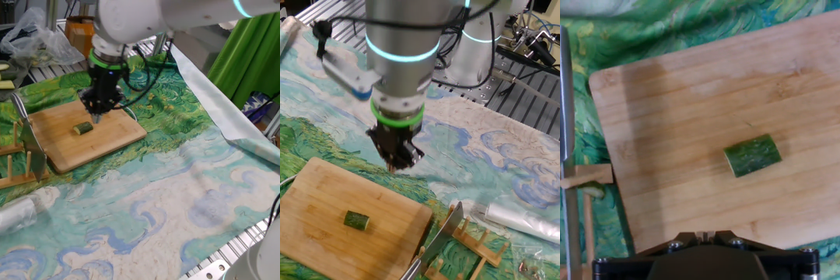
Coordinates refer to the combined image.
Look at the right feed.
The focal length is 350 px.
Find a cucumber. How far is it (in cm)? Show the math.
Position in the image: (753, 156)
Opposite edges: (730, 163), (776, 146)
Size in pixels = sqrt((776 - 730)**2 + (163 - 146)**2) = 49 px
Actual size ~ 5.1 cm
Depth = focal length * actual size / size in pixels = 350 * 5.1 / 49 = 36.4 cm
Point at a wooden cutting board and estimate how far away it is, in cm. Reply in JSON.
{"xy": [831, 85], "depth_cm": 37.6}
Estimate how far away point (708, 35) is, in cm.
38.8
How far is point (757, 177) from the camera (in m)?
0.38
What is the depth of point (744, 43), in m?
0.37
